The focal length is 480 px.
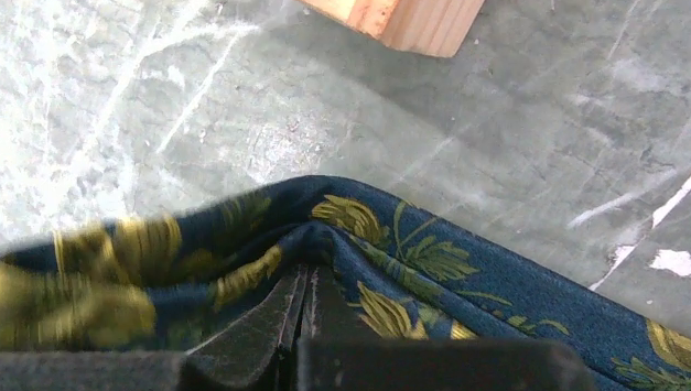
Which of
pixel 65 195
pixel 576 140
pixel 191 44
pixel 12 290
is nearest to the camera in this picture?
pixel 12 290

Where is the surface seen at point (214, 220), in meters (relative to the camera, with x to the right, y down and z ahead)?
(-0.033, 0.006, 0.118)

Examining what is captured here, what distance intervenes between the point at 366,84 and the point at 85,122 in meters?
0.131

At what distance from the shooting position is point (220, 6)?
154 millimetres

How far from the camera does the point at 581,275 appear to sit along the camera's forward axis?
11.9 centimetres

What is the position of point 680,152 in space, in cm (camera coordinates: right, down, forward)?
(7.2, -0.9, 10.5)

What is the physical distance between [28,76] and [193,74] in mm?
102

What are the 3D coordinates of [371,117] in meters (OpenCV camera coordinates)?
(0.007, -0.022, 0.137)

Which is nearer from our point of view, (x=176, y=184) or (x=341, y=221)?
(x=341, y=221)

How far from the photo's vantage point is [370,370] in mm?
32

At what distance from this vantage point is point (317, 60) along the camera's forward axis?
0.141 meters

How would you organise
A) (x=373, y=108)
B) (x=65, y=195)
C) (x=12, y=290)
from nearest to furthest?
(x=12, y=290) → (x=373, y=108) → (x=65, y=195)

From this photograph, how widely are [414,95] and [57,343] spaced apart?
0.330 feet

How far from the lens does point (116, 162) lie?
193 mm

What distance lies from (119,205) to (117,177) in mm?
12

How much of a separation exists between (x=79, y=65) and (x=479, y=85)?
0.160m

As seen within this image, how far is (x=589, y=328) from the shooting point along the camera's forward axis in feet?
0.376

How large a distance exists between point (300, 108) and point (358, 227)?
41 millimetres

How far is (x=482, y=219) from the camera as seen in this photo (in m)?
0.128

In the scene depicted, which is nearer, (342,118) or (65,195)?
(342,118)

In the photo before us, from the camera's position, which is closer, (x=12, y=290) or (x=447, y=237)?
(x=12, y=290)

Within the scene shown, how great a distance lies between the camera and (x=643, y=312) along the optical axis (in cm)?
11.4

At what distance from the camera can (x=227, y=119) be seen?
162 millimetres
